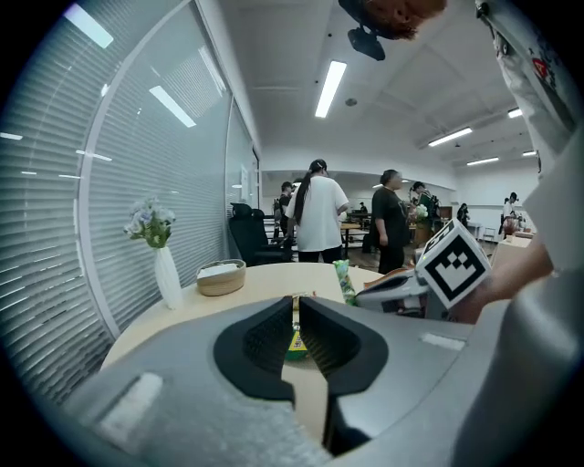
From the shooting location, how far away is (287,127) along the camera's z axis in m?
2.902

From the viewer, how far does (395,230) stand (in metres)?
1.260

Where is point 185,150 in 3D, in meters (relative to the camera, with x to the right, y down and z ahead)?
(-0.604, -0.448, 0.592)

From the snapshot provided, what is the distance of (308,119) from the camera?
9.324ft

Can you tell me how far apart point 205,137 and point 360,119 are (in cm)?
387.5

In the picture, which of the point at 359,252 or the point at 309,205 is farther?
the point at 359,252

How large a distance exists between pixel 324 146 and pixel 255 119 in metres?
1.723

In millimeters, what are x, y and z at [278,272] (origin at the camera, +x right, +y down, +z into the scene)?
(-74, 211, 679)

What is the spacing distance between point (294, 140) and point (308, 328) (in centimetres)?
371.9

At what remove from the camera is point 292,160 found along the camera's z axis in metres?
3.161

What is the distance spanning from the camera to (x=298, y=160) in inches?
124.58

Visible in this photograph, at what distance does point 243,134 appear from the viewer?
1.679 meters

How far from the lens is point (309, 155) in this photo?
10.297 feet

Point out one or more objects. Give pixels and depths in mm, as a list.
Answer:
- woven basket (221,276): 452 mm

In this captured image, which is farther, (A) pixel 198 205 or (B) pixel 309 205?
(B) pixel 309 205

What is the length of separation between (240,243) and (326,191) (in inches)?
37.15

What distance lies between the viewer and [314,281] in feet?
1.873
